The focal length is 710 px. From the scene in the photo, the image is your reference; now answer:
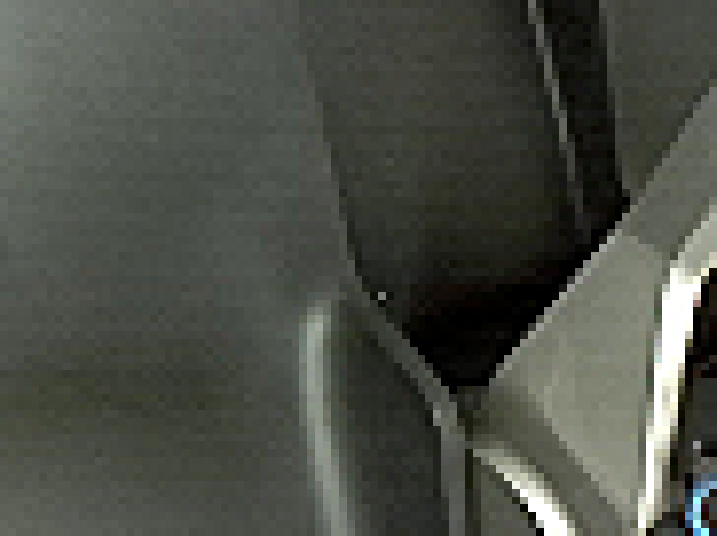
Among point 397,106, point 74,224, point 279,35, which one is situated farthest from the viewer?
point 397,106

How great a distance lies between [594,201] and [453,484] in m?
0.21

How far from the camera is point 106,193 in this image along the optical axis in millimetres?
232

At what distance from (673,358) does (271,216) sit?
149mm

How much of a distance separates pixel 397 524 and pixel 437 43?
0.760 feet

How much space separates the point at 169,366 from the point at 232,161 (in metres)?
0.08

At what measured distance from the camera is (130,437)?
0.24m

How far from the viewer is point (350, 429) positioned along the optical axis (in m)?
0.28

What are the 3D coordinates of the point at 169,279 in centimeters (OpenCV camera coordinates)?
(-6.5, 0.4, 24.5)

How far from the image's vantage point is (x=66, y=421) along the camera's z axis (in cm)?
22.5

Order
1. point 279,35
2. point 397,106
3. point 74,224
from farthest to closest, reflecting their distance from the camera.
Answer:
point 397,106, point 279,35, point 74,224

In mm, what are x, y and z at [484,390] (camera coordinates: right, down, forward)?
(49, 47, 269)

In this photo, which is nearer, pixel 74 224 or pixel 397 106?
pixel 74 224

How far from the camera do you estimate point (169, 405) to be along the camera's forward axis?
24.5 cm

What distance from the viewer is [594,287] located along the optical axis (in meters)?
0.23

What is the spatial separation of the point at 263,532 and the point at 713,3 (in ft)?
1.34

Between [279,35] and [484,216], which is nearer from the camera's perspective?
[279,35]

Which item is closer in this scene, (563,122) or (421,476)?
(421,476)

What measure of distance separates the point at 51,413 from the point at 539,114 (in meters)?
0.30

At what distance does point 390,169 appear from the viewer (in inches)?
13.39

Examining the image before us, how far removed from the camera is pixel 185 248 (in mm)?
248

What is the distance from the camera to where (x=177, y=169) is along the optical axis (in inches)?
9.75

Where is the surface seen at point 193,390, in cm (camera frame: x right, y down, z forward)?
(-5.9, 4.4, 25.0)
